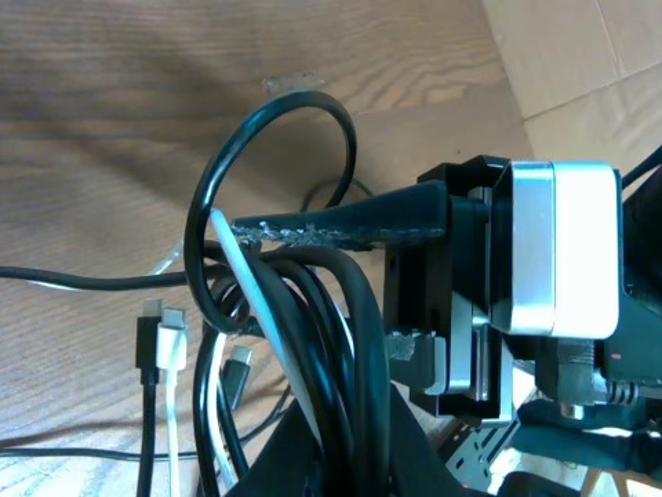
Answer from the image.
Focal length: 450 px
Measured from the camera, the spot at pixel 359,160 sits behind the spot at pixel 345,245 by 336 millimetres.
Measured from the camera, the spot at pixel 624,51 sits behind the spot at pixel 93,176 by 340 millimetres.
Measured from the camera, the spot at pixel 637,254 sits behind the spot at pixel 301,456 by 102 millimetres.
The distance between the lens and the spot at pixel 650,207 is 167 millimetres.
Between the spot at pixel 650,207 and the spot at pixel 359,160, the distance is 361 millimetres.
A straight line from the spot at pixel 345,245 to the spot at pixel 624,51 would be 734 millimetres long.
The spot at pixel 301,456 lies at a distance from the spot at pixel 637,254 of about 163 millimetres.
